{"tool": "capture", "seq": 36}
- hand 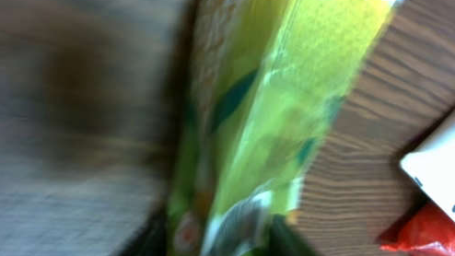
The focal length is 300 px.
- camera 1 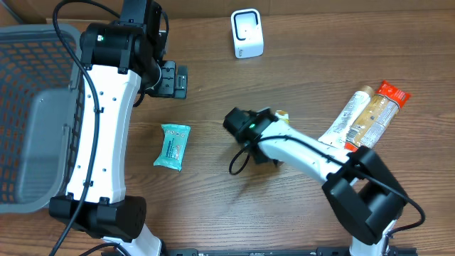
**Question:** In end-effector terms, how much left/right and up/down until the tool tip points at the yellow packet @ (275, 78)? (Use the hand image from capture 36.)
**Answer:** The offset is 1.5 cm right and 5.0 cm up.

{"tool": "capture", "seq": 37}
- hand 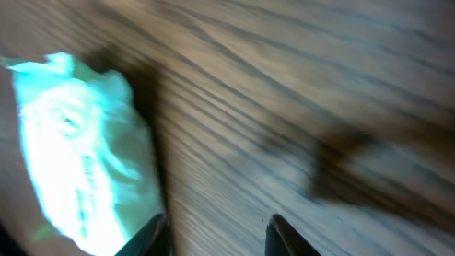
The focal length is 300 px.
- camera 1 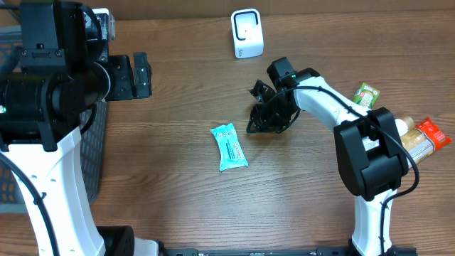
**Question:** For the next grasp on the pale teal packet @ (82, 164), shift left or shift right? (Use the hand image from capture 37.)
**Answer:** Left, that's it.

